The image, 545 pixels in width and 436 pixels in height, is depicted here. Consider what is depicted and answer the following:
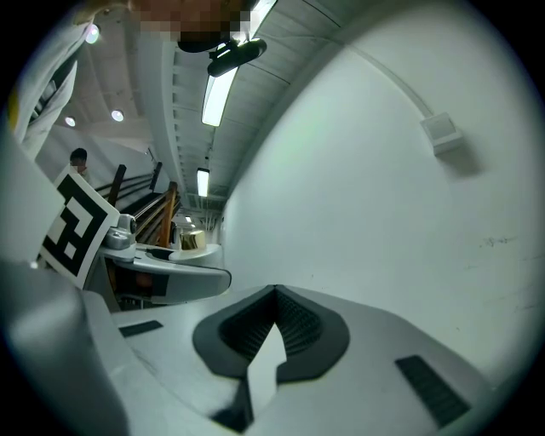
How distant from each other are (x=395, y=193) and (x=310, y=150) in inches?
17.04

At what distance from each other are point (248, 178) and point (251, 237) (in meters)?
0.714

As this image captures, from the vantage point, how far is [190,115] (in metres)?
1.118

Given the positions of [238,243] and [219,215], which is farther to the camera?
[219,215]

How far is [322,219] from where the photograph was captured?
472 millimetres

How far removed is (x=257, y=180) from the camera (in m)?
1.144

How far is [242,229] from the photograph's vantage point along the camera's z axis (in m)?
1.360

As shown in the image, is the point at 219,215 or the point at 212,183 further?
the point at 219,215

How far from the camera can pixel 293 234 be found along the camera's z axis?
61.0 cm

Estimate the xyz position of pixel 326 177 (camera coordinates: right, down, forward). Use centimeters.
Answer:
(19.8, -15.3, 47.7)

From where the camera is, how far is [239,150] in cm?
171.3

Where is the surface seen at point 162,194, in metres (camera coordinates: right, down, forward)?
(-1.700, -0.328, 1.556)

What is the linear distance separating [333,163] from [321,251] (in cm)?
33.6

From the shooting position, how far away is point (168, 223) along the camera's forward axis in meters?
1.826

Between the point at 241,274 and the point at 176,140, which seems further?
the point at 176,140

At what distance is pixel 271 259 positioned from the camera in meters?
0.754

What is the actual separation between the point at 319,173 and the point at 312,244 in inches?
11.67
